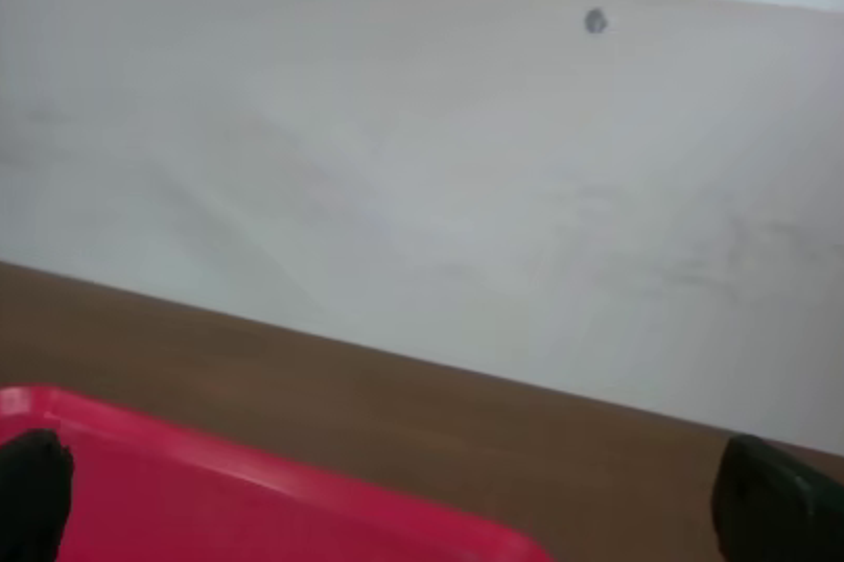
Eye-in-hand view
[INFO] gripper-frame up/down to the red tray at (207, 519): down: 26.8 centimeters
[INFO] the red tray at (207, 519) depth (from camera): 41.2 centimeters
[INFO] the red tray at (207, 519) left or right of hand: left
